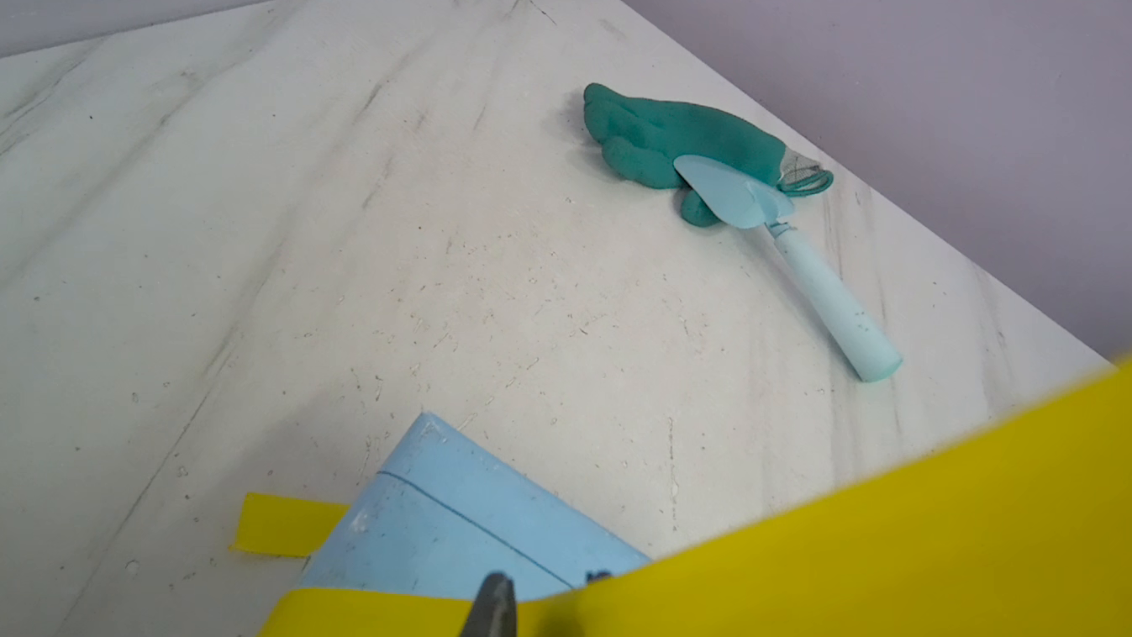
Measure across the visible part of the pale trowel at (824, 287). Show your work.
Real size ≈ 18.4 cm
Edges: (708, 158), (896, 368)
Size in the image = √((896 - 708)² + (368 - 158)²) = 282 px
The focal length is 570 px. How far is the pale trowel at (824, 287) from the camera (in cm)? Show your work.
Distance from the camera = focal length · real size / size in the image = 570 · 18.4 / 282 = 37.2 cm
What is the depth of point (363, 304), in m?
0.286
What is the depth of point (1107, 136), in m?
0.444
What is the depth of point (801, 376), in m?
0.344
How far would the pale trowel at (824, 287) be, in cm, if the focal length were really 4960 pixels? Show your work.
Distance from the camera = focal length · real size / size in the image = 4960 · 18.4 / 282 = 323.6 cm
